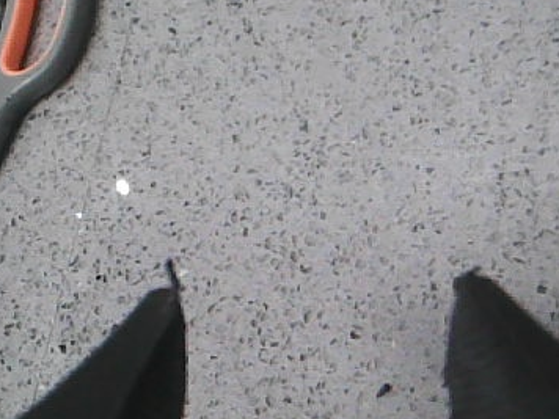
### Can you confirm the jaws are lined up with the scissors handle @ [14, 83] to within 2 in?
No

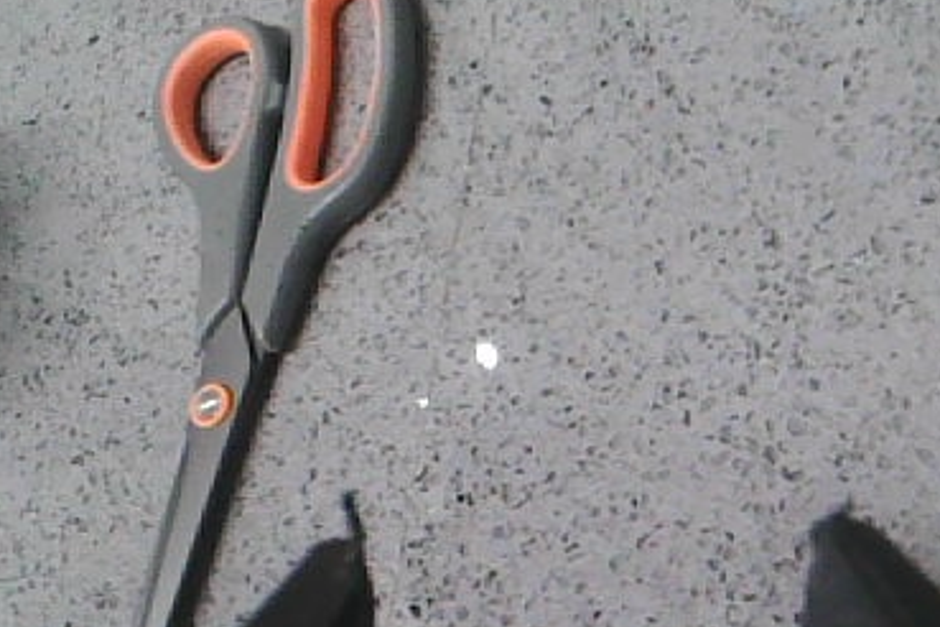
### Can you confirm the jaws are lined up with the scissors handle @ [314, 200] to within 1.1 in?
No

